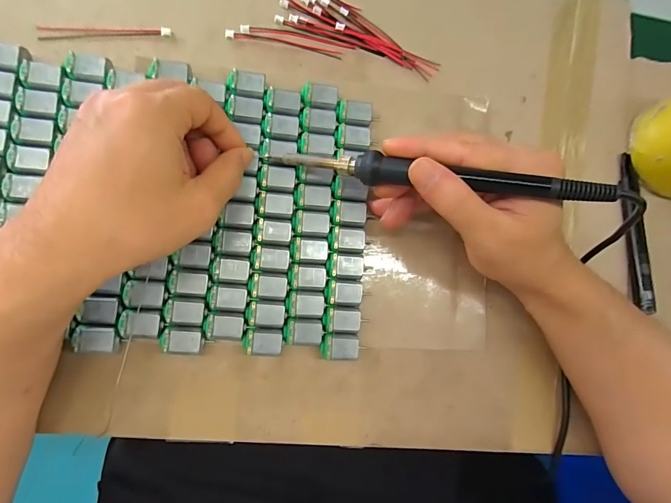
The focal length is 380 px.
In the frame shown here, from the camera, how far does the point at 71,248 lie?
6.90 inches

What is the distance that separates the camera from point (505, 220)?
0.707ft

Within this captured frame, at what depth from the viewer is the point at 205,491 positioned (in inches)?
15.34

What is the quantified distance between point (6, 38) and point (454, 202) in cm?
32.5

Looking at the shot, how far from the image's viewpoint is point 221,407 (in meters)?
0.26

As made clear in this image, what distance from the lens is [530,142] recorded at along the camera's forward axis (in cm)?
31.9

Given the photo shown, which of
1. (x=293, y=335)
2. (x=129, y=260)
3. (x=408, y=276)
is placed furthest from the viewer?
(x=408, y=276)

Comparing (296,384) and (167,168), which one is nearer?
(167,168)

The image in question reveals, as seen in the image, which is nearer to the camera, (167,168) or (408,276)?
(167,168)

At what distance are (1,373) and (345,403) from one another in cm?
20.0

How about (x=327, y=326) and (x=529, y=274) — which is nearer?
(x=529, y=274)

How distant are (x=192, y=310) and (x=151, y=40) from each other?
20.3 centimetres

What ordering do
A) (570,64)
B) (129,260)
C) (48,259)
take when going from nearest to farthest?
(48,259)
(129,260)
(570,64)

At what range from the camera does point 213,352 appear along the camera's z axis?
26.7 centimetres

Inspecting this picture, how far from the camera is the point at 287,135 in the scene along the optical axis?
0.905ft

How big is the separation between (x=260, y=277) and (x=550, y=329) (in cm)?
20.8

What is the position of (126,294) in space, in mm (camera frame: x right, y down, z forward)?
(-138, 29, 249)

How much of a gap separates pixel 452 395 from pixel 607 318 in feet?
0.39

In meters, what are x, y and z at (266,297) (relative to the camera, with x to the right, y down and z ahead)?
(-0.048, 0.032, 0.262)

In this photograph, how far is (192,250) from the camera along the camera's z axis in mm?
257

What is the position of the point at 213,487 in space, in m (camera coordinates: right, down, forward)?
(-0.127, 0.246, 0.394)

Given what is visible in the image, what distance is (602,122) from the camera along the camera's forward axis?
0.33 m

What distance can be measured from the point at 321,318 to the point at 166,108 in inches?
6.37
